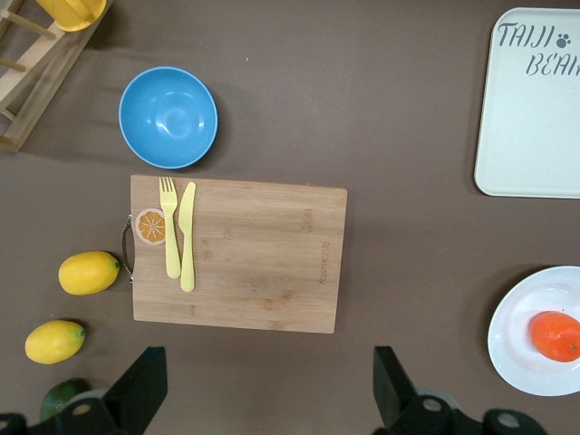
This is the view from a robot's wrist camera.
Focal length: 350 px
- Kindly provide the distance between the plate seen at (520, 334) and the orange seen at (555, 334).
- That's roughly 4.9 cm.
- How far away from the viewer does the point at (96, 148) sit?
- Around 53.1 cm.
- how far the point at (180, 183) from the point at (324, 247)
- I get 24.0 cm.
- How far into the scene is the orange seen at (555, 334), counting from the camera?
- It's roughly 54.8 cm from the lens.
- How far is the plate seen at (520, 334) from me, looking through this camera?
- That's 58.2 cm.
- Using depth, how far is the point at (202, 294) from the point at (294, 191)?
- It's about 22.2 cm.
